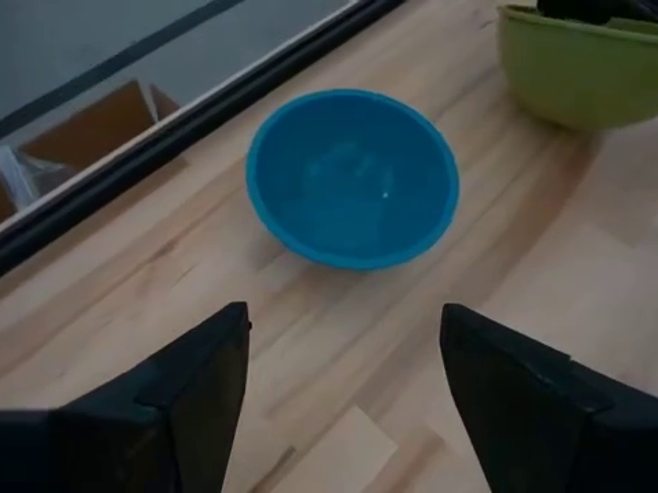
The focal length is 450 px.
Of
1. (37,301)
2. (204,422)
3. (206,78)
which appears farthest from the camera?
(206,78)

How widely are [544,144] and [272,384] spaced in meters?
0.344

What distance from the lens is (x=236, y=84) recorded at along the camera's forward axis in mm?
415

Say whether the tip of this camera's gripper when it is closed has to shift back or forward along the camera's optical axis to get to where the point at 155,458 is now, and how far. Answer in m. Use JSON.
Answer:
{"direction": "back", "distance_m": 0.055}

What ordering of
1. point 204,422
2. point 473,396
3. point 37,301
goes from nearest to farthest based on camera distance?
point 204,422
point 473,396
point 37,301

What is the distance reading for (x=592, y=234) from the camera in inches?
15.70

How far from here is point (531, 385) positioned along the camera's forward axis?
0.241 ft

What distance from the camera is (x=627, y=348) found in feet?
1.163

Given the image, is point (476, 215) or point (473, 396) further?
point (476, 215)

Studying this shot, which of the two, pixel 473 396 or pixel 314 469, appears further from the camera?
pixel 314 469

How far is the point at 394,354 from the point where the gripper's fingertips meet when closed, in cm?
23.8

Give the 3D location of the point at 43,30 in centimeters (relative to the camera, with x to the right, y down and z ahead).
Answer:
(-105.6, -79.7, 159.5)

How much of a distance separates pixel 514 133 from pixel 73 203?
408 millimetres

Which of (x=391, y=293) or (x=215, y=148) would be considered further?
(x=215, y=148)

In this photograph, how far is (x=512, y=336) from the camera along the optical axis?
3.48 inches

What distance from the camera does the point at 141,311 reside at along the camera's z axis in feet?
1.084

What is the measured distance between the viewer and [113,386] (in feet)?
0.213

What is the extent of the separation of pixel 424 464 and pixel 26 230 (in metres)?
0.347

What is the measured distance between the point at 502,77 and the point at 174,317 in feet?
1.333

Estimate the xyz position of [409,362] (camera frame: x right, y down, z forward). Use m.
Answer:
(0.060, 0.087, 0.334)

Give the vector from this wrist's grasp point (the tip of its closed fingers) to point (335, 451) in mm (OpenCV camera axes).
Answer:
(-2, 120, 192)

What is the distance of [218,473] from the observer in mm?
81

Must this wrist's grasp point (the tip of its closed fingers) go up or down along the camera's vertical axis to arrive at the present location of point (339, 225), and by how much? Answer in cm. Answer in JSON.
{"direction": "up", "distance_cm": 3.8}

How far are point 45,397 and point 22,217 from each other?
0.143 metres

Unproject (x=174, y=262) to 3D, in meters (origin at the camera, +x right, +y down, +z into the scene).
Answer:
(-0.123, 0.013, 0.350)

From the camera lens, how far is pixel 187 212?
37.0 centimetres

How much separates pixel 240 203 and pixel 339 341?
0.144 metres
